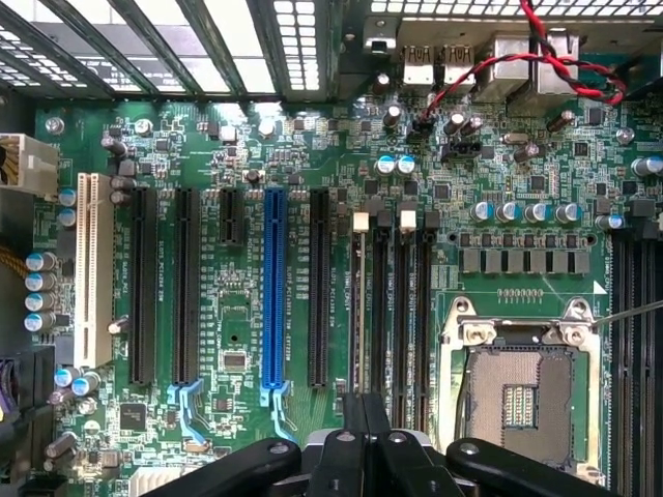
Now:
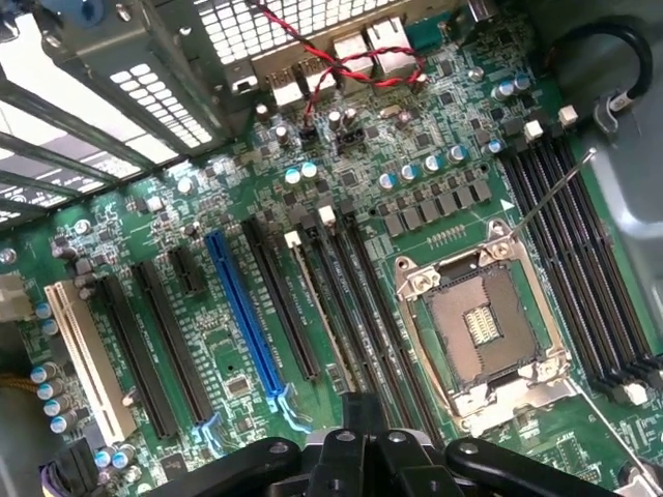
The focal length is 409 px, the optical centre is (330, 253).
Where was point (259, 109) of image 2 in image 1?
[381, 78]
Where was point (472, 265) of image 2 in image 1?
[535, 338]
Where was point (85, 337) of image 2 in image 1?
[99, 242]
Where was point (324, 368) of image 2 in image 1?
[333, 380]
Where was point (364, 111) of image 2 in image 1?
[487, 127]
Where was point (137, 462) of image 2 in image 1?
[96, 395]
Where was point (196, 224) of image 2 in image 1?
[262, 172]
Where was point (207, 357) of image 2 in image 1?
[215, 317]
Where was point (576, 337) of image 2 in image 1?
[618, 463]
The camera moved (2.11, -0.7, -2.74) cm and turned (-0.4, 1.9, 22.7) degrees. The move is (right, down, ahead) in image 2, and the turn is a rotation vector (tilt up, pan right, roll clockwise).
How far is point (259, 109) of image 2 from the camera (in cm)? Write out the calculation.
Match in image 1: (381, 78)
Lens distortion: small
Without the rotation = (381, 78) rotated by (0.4, -1.9, -22.7) degrees = (296, 71)
Shift in y = 71 − 109 = -38 px
Pixels from centre = 71 − 253 = -182 px
Depth = (focal length × move down − pixels from centre × move ahead) / shift = (409 × (-0.7) − (-182) × (-2.74)) / (-38) = (-286.3 − 498.68) / (-38) = -784.98 / (-38) = 20.7 cm
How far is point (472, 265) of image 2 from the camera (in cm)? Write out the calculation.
Match in image 1: (535, 338)
Lens distortion: small
Without the rotation = (535, 338) rotated by (0.4, -1.9, -22.7) degrees = (534, 252)
Shift in x = 534 − 472 = 62 px
Pixels from centre = 534 − 330 = 204 px
Depth = (focal length × move right − pixels from centre × move ahead) / shift = (409 × 2.11 − 204 × (-2.74)) / 62 = (862.99 − (-558.96)) / 62 = 1421.95 / 62 = 22.9 cm
